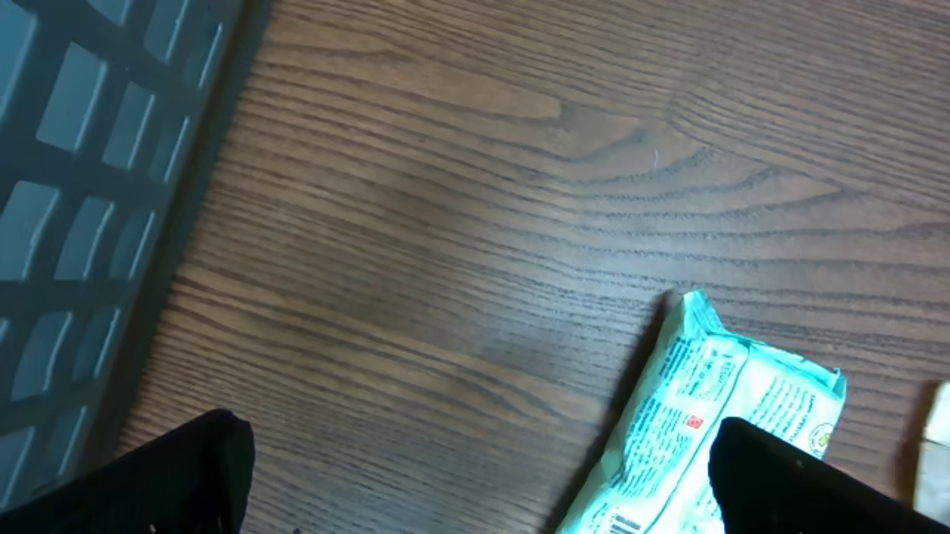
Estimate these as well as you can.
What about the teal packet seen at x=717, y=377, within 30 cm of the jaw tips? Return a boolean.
true
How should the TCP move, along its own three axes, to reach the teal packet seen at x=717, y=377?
right: 9.2 cm, down: 4.5 cm, forward: 7.4 cm
